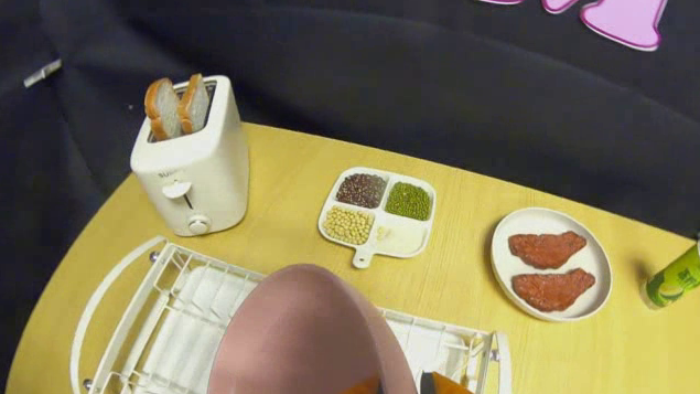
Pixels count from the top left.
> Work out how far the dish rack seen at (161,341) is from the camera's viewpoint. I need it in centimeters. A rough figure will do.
~37 cm
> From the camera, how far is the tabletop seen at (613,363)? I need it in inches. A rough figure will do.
~14 in
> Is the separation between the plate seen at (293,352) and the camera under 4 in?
No
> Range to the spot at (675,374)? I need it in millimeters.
~308 mm
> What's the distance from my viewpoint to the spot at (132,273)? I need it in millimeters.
~448 mm
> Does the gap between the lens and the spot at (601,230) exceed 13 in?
Yes
